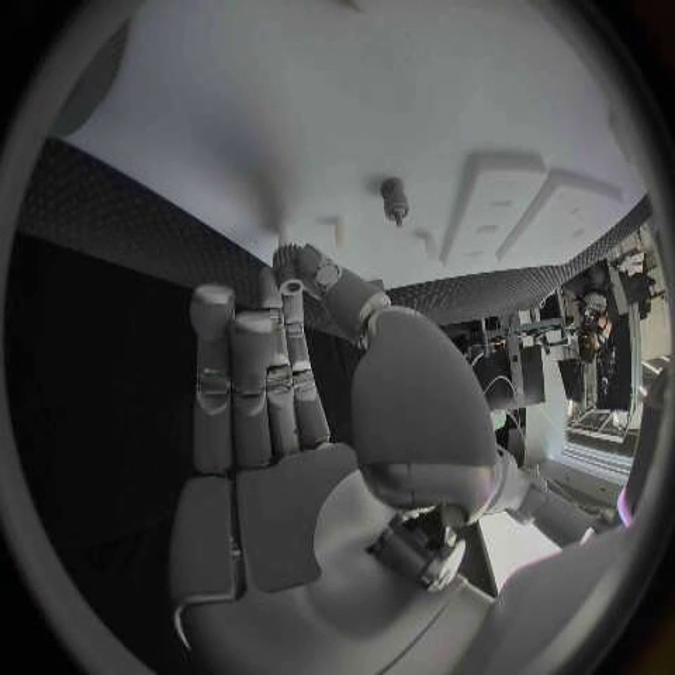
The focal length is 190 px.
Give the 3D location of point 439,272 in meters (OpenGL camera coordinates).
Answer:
(0.130, 0.063, -0.204)

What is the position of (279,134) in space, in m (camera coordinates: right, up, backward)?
(-0.023, 0.071, -0.063)

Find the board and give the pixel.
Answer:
[280,114]

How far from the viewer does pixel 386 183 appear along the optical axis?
92 millimetres

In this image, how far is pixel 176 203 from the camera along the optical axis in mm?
80

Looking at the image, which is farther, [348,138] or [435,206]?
[435,206]

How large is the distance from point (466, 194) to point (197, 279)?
24.8cm

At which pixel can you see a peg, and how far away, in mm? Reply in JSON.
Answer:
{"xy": [395, 201], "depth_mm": 88}

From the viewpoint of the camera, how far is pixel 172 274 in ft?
0.510

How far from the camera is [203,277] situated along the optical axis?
0.576 ft

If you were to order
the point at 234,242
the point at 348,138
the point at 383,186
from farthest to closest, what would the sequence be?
the point at 234,242 → the point at 383,186 → the point at 348,138

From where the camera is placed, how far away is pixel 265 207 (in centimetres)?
10.3

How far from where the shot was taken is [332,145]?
7.1 cm

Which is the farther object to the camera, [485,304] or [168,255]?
[485,304]

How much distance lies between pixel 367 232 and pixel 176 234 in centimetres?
14.7

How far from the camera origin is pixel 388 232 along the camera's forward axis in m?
0.136

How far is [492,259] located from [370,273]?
0.145 m

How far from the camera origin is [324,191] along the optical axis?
0.098m

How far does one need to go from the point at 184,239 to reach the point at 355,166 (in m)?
0.132
